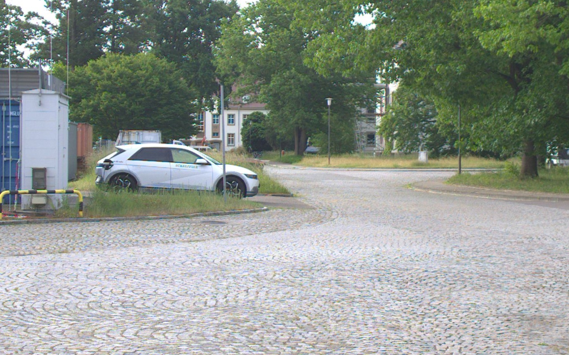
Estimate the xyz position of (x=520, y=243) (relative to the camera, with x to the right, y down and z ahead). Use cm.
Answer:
(390, 109, 2371)

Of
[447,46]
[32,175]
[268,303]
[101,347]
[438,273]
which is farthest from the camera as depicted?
[447,46]

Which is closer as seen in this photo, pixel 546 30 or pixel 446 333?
pixel 446 333

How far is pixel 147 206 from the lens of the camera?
105ft

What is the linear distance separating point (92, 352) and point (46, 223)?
18494 mm

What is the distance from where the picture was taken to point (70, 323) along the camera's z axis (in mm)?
12588

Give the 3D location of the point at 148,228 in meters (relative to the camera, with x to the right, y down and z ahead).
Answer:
(-2.76, 1.02, 28.82)

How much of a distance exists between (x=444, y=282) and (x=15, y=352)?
7.80 metres

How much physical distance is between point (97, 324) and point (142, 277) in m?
4.45

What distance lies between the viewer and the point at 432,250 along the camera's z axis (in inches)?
855

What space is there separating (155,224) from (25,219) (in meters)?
2.67

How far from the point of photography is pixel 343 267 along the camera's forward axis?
18.9 metres

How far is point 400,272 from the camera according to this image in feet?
61.0

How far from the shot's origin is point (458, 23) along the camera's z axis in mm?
49849

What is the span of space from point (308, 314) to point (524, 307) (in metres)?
2.78

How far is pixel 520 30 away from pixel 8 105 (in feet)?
57.8

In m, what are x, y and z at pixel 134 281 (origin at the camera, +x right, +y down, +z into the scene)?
(-1.74, 1.21, 16.59)

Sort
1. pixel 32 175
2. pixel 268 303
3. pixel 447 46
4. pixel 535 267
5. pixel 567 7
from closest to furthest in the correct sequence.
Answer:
pixel 268 303 < pixel 535 267 < pixel 32 175 < pixel 567 7 < pixel 447 46

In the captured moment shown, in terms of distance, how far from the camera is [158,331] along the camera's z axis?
1214 cm

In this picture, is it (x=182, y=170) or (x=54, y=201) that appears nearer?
(x=54, y=201)

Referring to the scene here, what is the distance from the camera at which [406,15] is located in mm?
51080

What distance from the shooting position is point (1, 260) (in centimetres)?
2035

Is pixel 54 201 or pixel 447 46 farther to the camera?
pixel 447 46
